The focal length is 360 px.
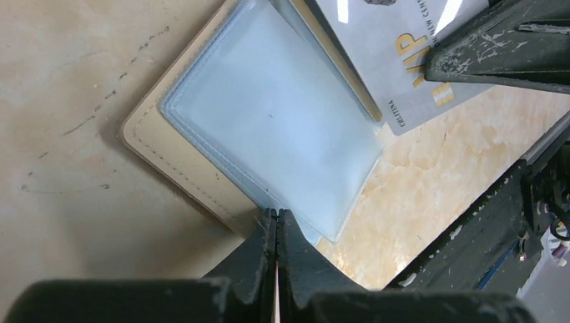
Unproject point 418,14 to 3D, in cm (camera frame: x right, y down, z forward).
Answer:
(5.3, -5.9, 14.6)

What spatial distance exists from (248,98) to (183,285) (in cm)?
11.2

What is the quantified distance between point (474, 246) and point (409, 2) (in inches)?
8.47

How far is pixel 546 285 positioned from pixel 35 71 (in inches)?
19.23

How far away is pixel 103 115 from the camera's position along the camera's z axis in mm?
111

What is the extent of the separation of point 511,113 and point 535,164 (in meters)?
0.071

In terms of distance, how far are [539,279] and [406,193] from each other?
0.887 feet

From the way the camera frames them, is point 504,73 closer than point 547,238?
Yes

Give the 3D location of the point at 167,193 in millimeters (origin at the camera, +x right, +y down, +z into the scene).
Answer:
(-41, 11, 125)

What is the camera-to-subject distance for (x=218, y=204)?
133 mm

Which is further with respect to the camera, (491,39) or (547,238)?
(547,238)

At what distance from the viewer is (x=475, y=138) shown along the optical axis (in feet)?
0.910

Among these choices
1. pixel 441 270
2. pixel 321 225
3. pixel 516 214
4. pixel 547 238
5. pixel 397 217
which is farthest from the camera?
pixel 547 238

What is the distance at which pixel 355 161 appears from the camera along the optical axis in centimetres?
18.2

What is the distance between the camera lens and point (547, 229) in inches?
14.99

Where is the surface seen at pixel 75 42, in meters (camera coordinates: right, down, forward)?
(-0.062, -0.035, 0.105)

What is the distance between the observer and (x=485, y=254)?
11.60 inches

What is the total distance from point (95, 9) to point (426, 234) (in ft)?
0.726

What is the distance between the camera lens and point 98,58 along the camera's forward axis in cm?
10.9

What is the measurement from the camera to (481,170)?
0.288 metres

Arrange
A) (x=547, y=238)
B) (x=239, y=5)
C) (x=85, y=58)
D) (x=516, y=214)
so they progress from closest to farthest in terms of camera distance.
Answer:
(x=85, y=58), (x=239, y=5), (x=516, y=214), (x=547, y=238)

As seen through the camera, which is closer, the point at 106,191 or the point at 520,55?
the point at 106,191

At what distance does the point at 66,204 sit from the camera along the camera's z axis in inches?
4.15
